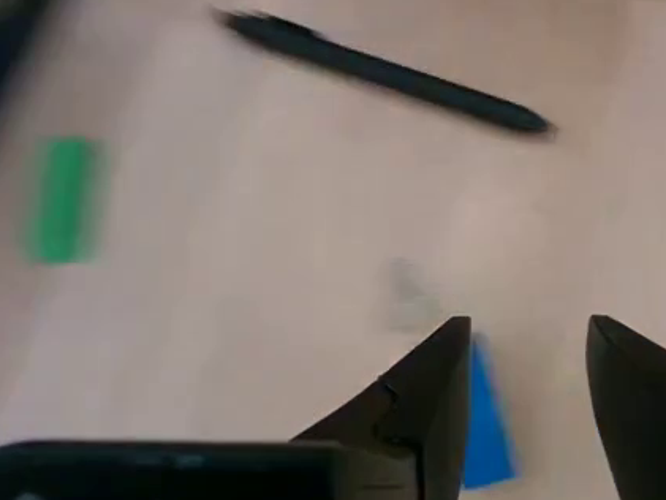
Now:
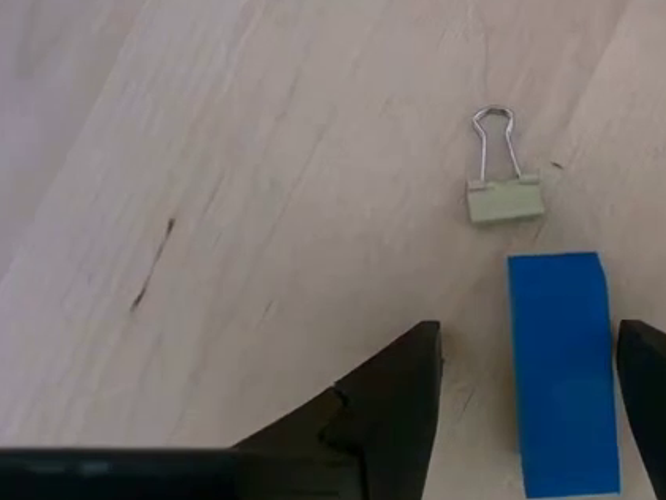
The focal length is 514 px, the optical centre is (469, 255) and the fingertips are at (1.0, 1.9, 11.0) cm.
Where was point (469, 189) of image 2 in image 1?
[396, 305]
